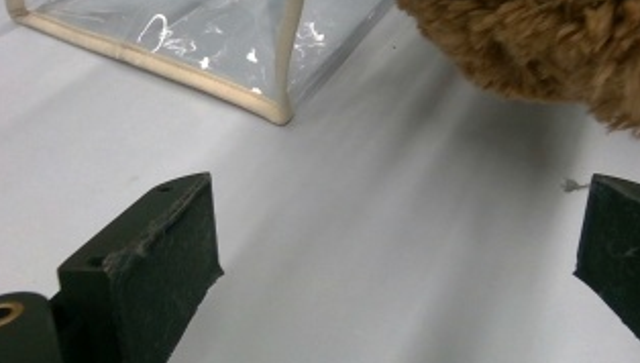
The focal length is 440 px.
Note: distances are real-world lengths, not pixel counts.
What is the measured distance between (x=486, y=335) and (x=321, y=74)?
165mm

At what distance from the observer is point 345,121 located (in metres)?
0.236

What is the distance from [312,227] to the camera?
0.656ft

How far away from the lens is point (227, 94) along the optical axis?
0.246 m

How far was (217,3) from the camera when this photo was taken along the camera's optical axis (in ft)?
0.998

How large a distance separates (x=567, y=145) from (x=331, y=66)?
0.454ft

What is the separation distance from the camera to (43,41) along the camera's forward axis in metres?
0.287

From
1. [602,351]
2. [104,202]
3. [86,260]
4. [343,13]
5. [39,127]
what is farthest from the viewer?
[343,13]

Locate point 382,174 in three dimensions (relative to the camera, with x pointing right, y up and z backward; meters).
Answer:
(0.031, 0.004, -0.215)

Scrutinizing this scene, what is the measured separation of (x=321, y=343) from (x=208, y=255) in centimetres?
9.0

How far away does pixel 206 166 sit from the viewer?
22.3 centimetres

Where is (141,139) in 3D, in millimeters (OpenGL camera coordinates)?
(-91, 22, -235)

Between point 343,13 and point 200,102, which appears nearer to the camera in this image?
point 200,102

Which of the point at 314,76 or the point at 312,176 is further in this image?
the point at 314,76

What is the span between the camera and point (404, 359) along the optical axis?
6.48 inches

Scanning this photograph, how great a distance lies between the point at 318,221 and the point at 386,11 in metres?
0.167

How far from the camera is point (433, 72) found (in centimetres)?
25.5
